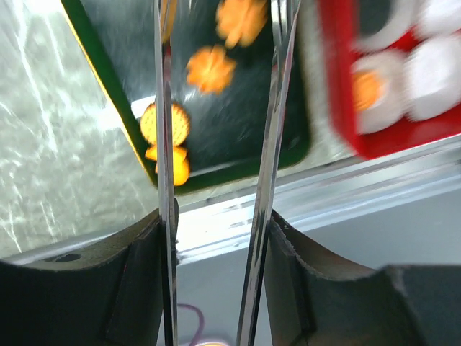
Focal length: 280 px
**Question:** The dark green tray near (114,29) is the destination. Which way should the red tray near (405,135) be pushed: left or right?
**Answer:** left

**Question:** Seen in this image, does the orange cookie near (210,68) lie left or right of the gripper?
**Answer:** left

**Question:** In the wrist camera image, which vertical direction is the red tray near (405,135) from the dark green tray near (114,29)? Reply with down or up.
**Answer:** down

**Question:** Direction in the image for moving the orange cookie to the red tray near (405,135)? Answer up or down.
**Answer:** down

